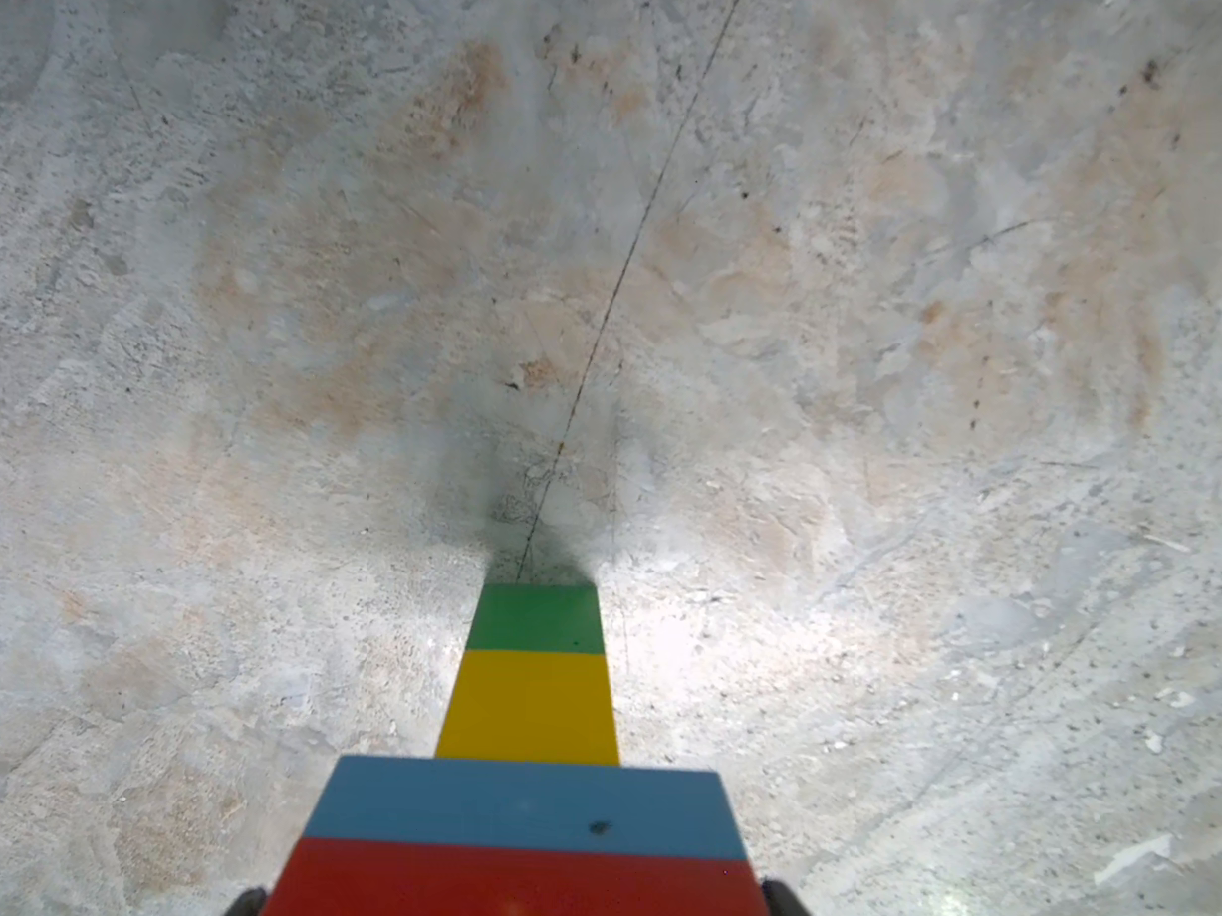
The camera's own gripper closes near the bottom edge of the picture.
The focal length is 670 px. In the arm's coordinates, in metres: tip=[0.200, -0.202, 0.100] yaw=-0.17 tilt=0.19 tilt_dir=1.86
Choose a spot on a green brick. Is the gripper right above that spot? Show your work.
Green brick: pixel (528, 615)
Going straight down, the gripper lands at: (514, 911)
Offset right in the picture ≈ -0.003 m
Offset up in the picture ≈ 0.009 m
Picture right, in the arm's axes = (cos(yaw), sin(yaw)) = (cos(-0.17), sin(-0.17)) = (0.986, -0.169)
Picture up, in the arm's axes = (-sin(yaw), cos(yaw)) = (0.169, 0.986)
Move = offset right × picture right + offset up × picture up = -0.003 × (0.986, -0.169) + 0.009 × (0.169, 0.986) = (-0.001, 0.009) m
Target = tip + move = (0.200, -0.202) + (-0.001, 0.009) = (0.199, -0.193) m
Length of the move = √((-0.001)² + 0.009²) = 0.009 m
Lined up (within 0.02 m)? 0.009 < 0.02, so yes
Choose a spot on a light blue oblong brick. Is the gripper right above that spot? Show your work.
Light blue oblong brick: pixel (435, 802)
Going straight down, the gripper lands at: (514, 911)
Offset right in the picture ≈ -0.013 m
Offset up in the picture ≈ 0.010 m
Picture right, in the arm's axes = (cos(yaw), sin(yaw)) = (cos(-0.17), sin(-0.17)) = (0.986, -0.169)
Picture up, in the arm's axes = (-sin(yaw), cos(yaw)) = (0.169, 0.986)
Move = offset right × picture right + offset up × picture up = -0.013 × (0.986, -0.169) + 0.010 × (0.169, 0.986) = (-0.011, 0.012) m
Target = tip + move = (0.200, -0.202) + (-0.011, 0.012) = (0.189, -0.190) m
Length of the move = √((-0.011)² + 0.012²) = 0.016 m
Lined up (within 0.02 m)? 0.016 < 0.02, so yes
